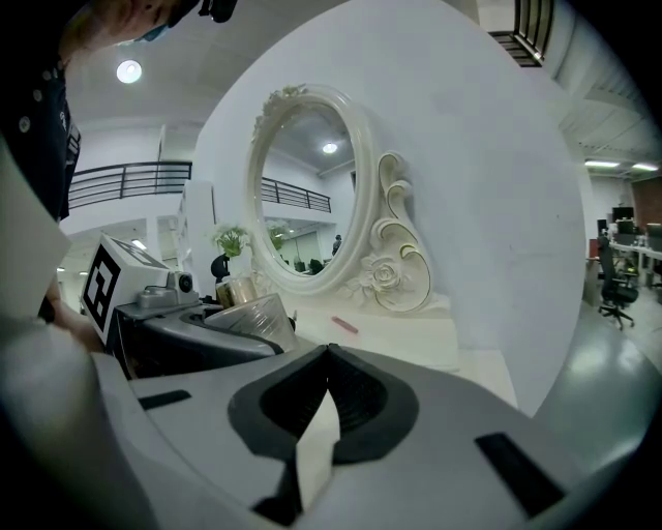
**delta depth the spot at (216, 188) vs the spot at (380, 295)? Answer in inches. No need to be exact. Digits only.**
29

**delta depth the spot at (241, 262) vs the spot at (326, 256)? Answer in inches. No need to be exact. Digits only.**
5

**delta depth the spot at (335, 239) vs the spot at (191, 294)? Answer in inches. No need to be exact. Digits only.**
11

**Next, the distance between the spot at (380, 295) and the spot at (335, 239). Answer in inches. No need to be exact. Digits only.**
7

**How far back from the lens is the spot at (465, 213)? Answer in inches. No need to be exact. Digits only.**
9

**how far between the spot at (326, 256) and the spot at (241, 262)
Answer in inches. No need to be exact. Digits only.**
14

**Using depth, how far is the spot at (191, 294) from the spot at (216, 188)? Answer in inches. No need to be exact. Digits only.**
56

